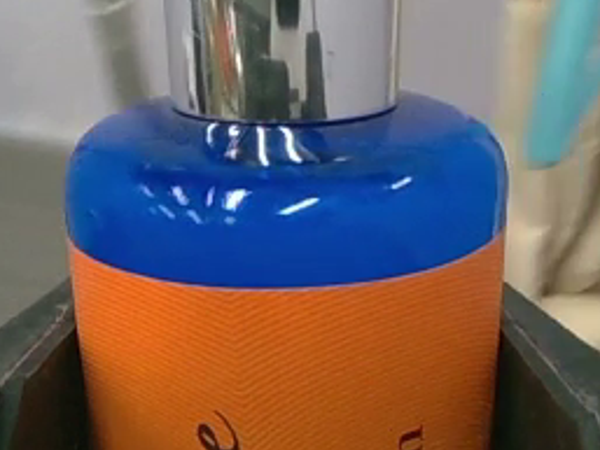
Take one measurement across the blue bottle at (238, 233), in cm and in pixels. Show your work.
True span ≈ 5.0 cm
Endpoints: (71, 239), (503, 224)
Span in the image = √((503 - 71)² + (239 - 224)²) = 432 px
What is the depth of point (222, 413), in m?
0.098
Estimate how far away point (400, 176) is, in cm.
9.6
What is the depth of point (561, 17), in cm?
22.0
